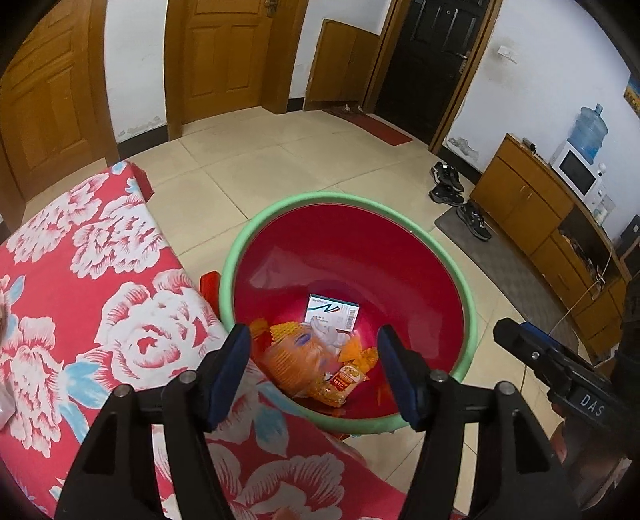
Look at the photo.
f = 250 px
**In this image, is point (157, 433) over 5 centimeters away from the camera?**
yes

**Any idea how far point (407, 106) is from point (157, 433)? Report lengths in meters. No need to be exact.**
approx. 2.63 meters

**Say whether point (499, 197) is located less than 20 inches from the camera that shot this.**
no

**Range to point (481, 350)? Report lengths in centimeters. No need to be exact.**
approx. 78 centimeters

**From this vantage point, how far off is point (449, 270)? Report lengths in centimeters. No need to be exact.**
approx. 25 centimeters

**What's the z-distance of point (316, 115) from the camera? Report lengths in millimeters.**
approx. 1814 millimeters

